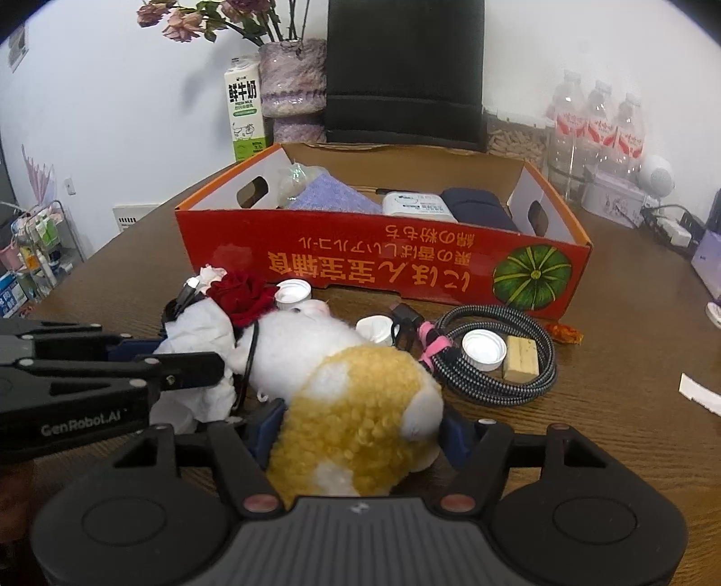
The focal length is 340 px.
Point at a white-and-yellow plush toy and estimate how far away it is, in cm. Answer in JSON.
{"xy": [364, 414], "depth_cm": 11.0}
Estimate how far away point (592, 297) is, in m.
0.262
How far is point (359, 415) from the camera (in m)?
0.110
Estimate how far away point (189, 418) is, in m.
0.160
